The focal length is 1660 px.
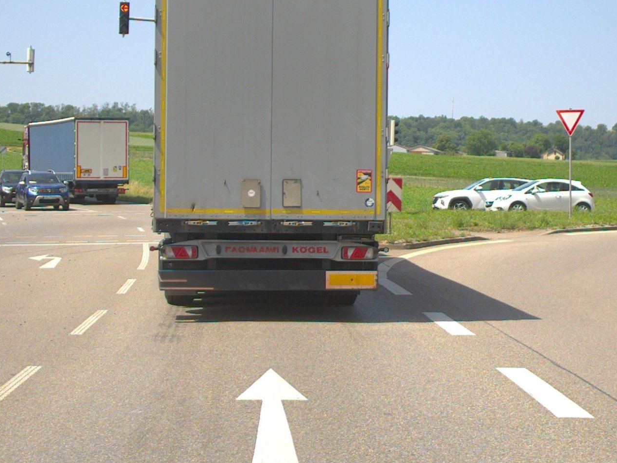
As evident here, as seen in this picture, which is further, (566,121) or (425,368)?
(566,121)

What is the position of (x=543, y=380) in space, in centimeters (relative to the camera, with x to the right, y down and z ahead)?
(186, 117, 1314)

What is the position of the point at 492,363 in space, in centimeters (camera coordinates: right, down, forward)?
(160, 114, 1444)

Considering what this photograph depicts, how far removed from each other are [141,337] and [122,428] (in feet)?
21.9

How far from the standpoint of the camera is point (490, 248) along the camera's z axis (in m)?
36.0

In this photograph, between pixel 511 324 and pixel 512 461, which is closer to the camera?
pixel 512 461

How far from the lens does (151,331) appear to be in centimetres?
1684

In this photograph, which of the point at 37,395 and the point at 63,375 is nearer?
the point at 37,395

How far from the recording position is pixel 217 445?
982cm

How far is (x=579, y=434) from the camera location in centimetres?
1038

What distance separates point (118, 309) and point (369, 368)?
6320mm

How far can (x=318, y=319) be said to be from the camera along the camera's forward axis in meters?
18.7

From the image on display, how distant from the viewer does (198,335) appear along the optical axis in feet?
55.2

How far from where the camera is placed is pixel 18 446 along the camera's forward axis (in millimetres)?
9724

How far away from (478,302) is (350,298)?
2.16 meters

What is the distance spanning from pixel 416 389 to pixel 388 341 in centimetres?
365

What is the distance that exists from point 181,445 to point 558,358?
5.96 metres

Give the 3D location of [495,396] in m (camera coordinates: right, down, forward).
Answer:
(1.36, 1.20, 12.12)

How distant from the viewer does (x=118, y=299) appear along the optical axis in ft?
70.2

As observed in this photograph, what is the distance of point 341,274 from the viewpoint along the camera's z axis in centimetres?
1778

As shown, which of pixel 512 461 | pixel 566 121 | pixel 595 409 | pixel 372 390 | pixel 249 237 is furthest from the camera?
pixel 566 121

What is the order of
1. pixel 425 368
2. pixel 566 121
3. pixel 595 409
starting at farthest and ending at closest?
pixel 566 121
pixel 425 368
pixel 595 409

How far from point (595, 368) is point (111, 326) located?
229 inches
